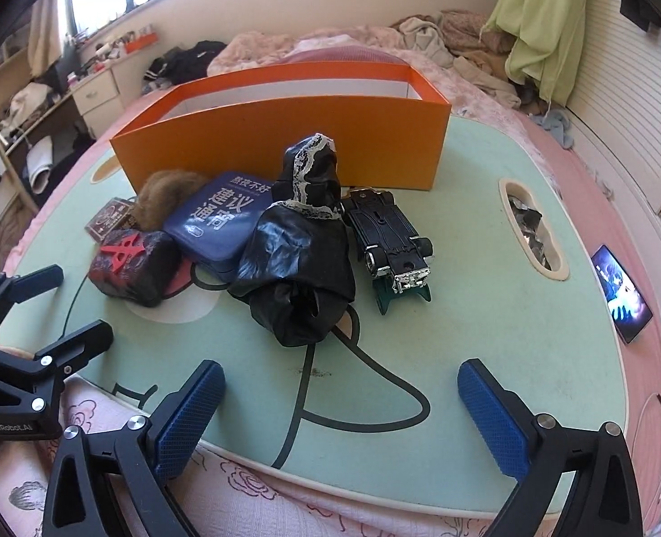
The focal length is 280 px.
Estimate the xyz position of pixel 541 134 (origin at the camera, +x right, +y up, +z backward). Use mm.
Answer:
(565, 376, -523)

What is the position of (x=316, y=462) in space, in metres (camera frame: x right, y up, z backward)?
(-0.005, -0.068, -0.080)

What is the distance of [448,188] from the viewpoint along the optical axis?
171mm

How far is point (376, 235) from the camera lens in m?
0.111

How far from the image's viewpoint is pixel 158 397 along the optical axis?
9.3cm

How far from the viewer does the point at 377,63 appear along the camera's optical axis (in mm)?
178

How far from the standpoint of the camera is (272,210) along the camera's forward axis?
0.341 ft

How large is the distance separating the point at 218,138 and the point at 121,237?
2.96 inches

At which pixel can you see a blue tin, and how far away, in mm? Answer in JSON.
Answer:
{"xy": [220, 215], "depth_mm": 127}

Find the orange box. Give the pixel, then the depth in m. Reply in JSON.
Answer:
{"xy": [296, 131], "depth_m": 0.132}

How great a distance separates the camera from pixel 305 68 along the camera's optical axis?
0.185 m

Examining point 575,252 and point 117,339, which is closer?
point 117,339

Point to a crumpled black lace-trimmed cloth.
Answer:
(300, 256)

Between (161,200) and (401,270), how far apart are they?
0.126 metres

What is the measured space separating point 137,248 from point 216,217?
4.3cm

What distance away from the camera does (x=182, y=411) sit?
0.204ft

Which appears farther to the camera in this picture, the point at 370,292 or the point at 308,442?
the point at 370,292

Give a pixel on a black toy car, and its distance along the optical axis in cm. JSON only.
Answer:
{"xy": [389, 241], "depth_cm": 10.8}

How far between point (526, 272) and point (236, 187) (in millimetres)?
168

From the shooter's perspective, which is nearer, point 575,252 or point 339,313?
point 339,313

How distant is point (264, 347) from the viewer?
0.354 feet

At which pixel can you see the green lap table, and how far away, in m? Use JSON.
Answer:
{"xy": [499, 319], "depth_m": 0.112}
